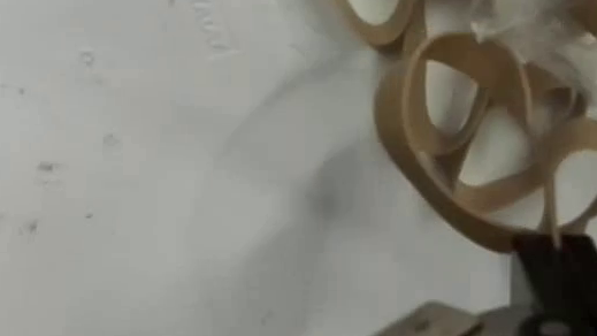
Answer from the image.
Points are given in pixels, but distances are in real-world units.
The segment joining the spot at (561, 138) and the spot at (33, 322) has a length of 17.4 centimetres.
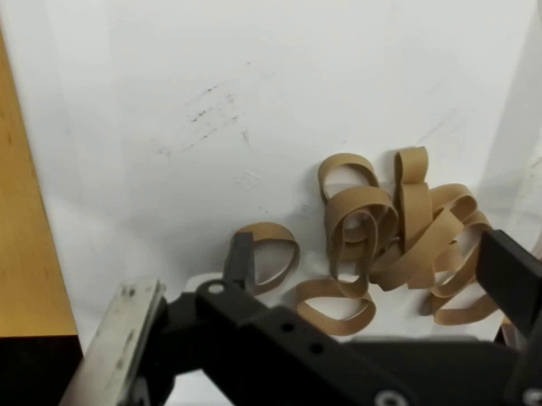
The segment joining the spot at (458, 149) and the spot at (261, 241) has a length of 11.4 centimetres.
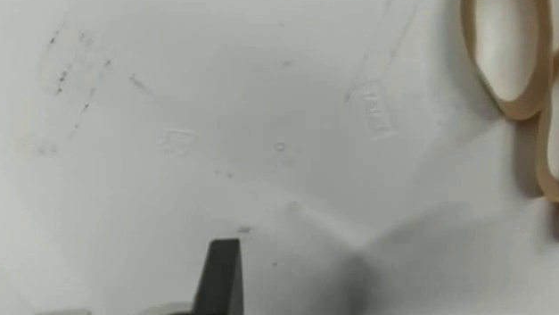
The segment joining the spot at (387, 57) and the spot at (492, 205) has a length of 7.0 centimetres.
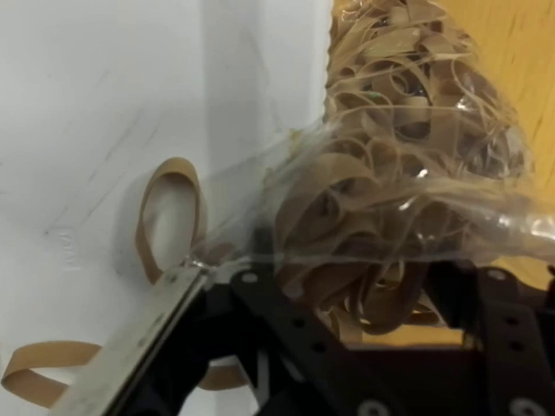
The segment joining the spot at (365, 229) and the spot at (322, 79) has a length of 5.5 centimetres.
